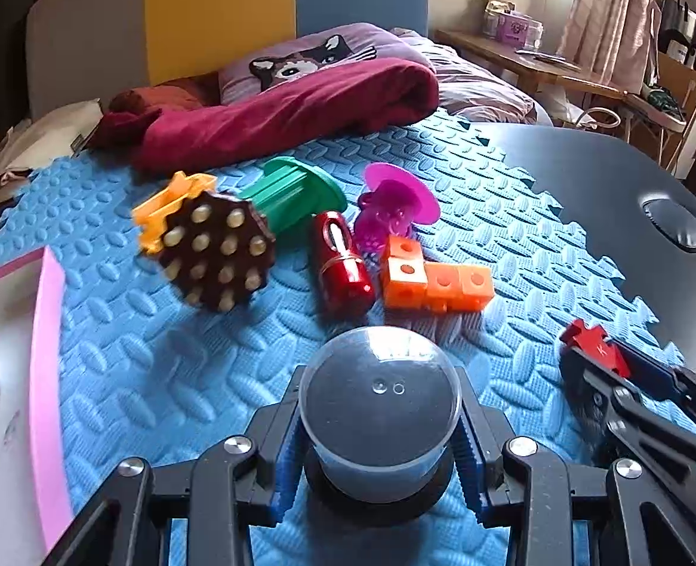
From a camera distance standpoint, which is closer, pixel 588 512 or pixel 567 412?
pixel 588 512

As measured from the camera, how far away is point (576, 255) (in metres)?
0.246

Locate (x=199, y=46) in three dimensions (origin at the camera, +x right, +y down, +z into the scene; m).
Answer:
(-0.371, -0.563, 0.696)

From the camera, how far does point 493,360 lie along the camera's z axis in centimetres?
18.1

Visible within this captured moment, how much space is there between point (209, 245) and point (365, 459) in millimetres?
131

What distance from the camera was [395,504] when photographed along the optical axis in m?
0.116

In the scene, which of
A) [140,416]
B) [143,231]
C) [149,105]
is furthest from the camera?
[149,105]

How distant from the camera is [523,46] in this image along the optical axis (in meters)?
1.035

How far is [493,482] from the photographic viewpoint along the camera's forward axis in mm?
67

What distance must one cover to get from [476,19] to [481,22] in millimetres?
23

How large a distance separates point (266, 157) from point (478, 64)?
36.76 inches

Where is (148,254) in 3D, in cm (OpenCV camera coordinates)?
(-13.8, -1.9, 22.6)

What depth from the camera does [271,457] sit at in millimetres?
76

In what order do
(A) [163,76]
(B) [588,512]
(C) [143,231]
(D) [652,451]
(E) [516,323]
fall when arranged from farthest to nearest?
(A) [163,76]
(C) [143,231]
(E) [516,323]
(D) [652,451]
(B) [588,512]

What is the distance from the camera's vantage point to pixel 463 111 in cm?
50.7

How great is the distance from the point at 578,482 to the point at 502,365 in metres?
0.120

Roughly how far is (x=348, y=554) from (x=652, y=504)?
0.113 meters

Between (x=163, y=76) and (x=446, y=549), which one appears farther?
(x=163, y=76)

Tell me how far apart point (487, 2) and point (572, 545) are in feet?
5.184

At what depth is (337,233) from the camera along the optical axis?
0.210m

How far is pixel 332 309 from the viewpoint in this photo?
0.615 ft

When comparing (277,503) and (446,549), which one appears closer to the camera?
(277,503)

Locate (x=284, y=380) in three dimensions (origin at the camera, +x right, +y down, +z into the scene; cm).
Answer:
(-3.1, 4.7, 17.0)
